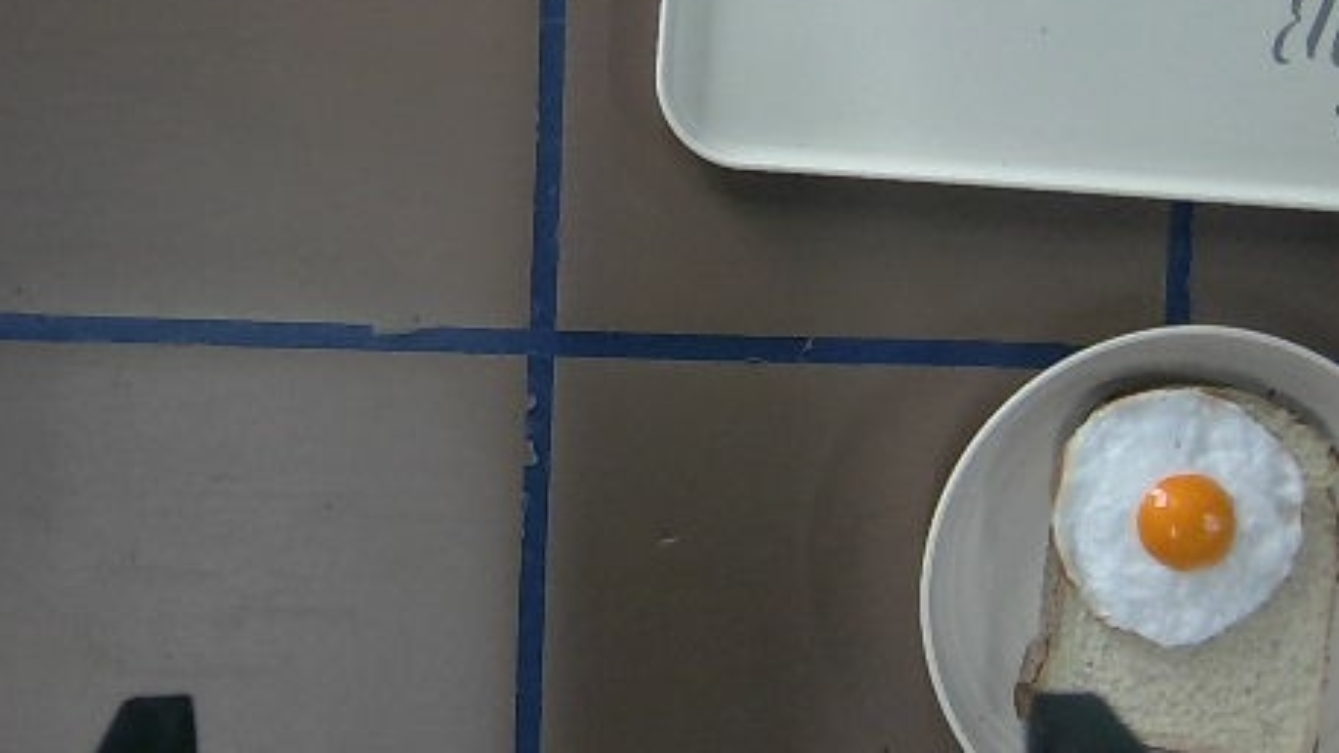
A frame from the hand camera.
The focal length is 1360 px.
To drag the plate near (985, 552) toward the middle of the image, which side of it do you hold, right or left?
left
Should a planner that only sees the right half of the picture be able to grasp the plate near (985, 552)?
yes
